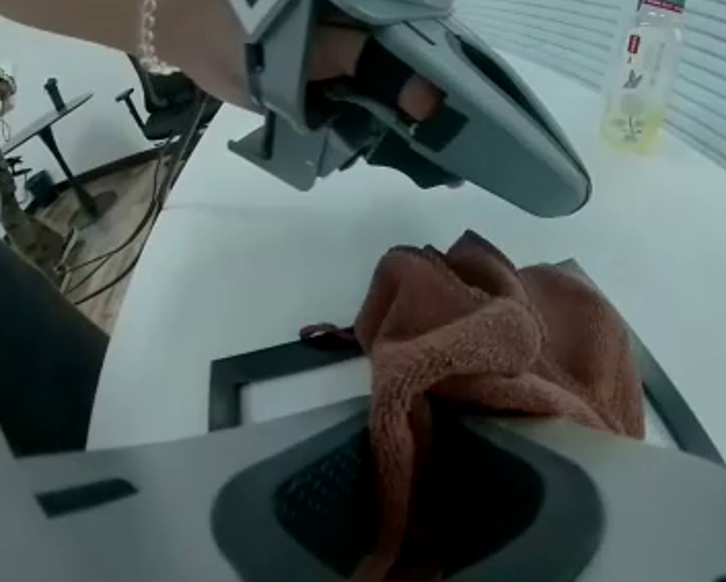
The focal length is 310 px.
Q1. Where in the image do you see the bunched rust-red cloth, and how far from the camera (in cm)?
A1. (478, 332), 9.2 centimeters

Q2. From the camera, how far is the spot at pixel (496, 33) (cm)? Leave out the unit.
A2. 50.5

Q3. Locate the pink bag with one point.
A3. can't see any pink bag

